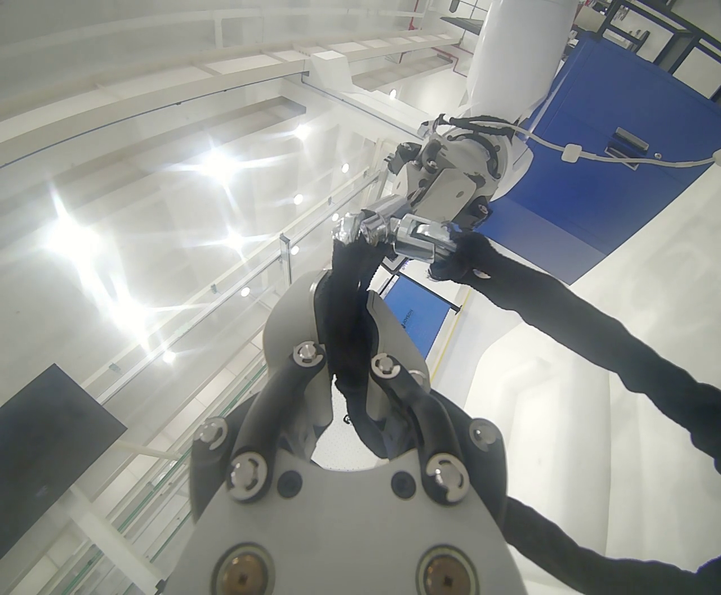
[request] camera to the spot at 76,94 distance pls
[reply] 2.15 m
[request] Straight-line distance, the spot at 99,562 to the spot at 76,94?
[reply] 5.33 m
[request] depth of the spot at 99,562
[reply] 2.98 m
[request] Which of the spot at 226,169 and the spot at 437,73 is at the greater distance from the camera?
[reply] The spot at 437,73
